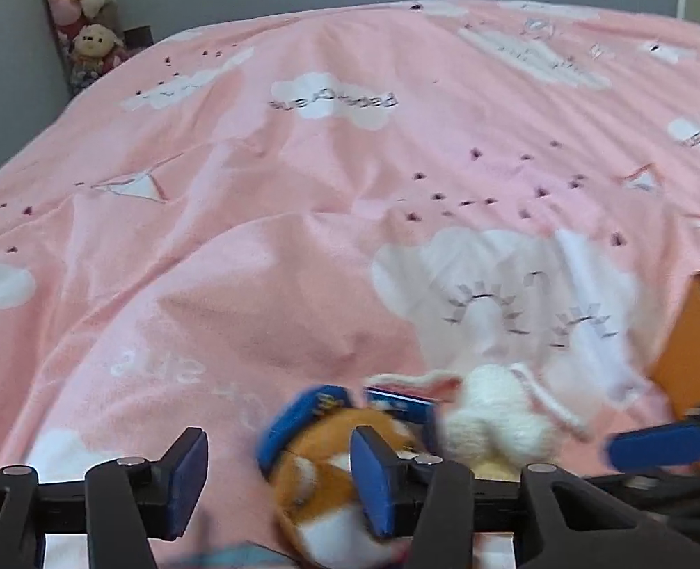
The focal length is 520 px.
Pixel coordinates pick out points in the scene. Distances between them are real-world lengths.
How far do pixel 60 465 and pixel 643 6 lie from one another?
97.86 inches

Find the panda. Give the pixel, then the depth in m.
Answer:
(321, 498), 0.175 m

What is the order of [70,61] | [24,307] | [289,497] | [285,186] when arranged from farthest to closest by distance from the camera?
[70,61]
[285,186]
[24,307]
[289,497]

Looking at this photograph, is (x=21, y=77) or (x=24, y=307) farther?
(x=21, y=77)

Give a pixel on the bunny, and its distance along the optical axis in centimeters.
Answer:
(496, 415), 24.0 centimeters

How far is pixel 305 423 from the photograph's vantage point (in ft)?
0.652

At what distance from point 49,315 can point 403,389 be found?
24.4cm

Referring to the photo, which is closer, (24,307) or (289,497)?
(289,497)

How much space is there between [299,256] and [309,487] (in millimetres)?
194

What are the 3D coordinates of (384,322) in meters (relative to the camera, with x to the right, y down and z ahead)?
(0.022, 0.024, 0.326)

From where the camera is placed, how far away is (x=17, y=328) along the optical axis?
11.36 inches

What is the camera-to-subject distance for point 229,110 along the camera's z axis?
2.036 ft

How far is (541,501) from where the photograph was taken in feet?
0.268

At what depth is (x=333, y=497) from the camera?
0.571 ft

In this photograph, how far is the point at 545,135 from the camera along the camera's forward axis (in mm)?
549

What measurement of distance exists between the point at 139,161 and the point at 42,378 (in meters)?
0.358

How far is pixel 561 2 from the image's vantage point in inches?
70.96

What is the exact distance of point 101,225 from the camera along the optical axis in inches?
15.31

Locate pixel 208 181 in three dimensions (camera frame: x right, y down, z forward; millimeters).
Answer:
(-124, -93, 444)
